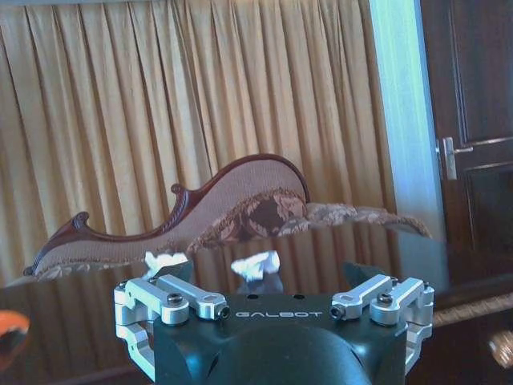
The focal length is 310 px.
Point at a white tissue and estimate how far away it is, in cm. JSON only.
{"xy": [252, 268], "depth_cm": 50.5}
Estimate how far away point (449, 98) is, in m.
1.74
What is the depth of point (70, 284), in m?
0.61
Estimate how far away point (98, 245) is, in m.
1.77
